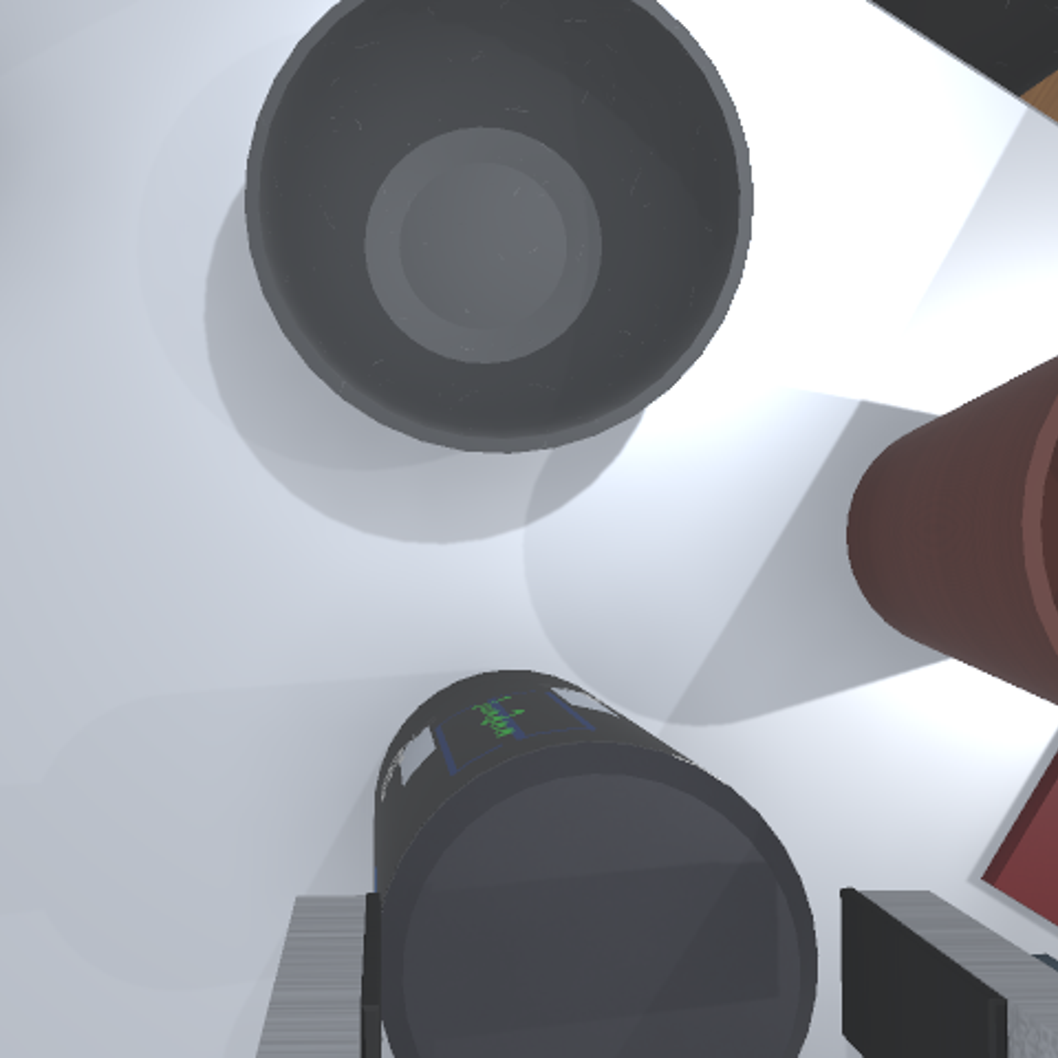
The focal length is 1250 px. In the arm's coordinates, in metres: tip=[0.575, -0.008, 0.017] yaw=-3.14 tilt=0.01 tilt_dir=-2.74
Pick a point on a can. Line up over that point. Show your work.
Can: pixel (578, 889)
Where the gripper would land: (587, 922)
Error right in the picture ≈ -0.001 m
Error up in the picture ≈ 0.005 m
Picture right, in the arm's axes = (cos(yaw), sin(yaw)) = (cos(-3.14), sin(-3.14)) = (-1.000, -0.002)
Picture up, in the arm's axes = (-sin(yaw), cos(yaw)) = (0.002, -1.000)
Move = error right · picture right + error up · picture up = -0.001 · (-1.000, -0.002) + 0.005 · (0.002, -1.000) = (0.001, -0.005) m
Goal = tip + move = (0.575, -0.008) + (0.001, -0.005) = (0.576, -0.013) m
Distance to move = √(0.001² + (-0.005)²) = 0.005 m
Lined up before moving (within 0.02 m)? 0.005 < 0.02, so yes
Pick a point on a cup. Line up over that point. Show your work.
Cup: pixel (981, 538)
Where the gripper would land: (587, 922)
Error right in the picture ≈ 0.075 m
Error up in the picture ≈ 0.056 m
Picture right, in the arm's axes = (cos(yaw), sin(yaw)) = (cos(-3.14), sin(-3.14)) = (-1.000, -0.002)
Picture up, in the arm's axes = (-sin(yaw), cos(yaw)) = (0.002, -1.000)
Move = error right · picture right + error up · picture up = 0.075 · (-1.000, -0.002) + 0.056 · (0.002, -1.000) = (-0.075, -0.056) m
Goal = tip + move = (0.575, -0.008) + (-0.075, -0.056) = (0.500, -0.064) m
Distance to move = √((-0.075)² + (-0.056)²) = 0.094 m
Lined up before moving (within 0.02 m)? 0.094 ≥ 0.02, so no
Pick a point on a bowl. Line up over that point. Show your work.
Bowl: pixel (499, 212)
Where the gripper would land: (587, 922)
Error right in the picture ≈ 0.000 m
Error up in the picture ≈ 0.136 m
Picture right, in the arm's axes = (cos(yaw), sin(yaw)) = (cos(-3.14), sin(-3.14)) = (-1.000, -0.002)
Picture up, in the arm's axes = (-sin(yaw), cos(yaw)) = (0.002, -1.000)
Move = error right · picture right + error up · picture up = 0.000 · (-1.000, -0.002) + 0.136 · (0.002, -1.000) = (0.000, -0.136) m
Goal = tip + move = (0.575, -0.008) + (0.000, -0.136) = (0.575, -0.144) m
Distance to move = √(0.000² + (-0.136)²) = 0.136 m
Lined up before moving (within 0.02 m)? 0.136 ≥ 0.02, so no
